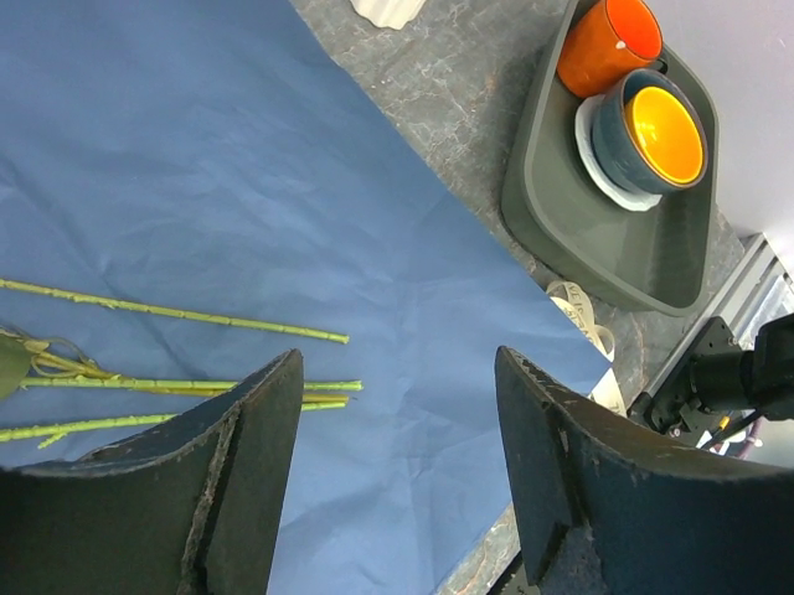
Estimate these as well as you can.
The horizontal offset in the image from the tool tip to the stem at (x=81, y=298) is 20.0 cm left.
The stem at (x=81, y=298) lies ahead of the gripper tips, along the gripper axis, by 11.2 cm.
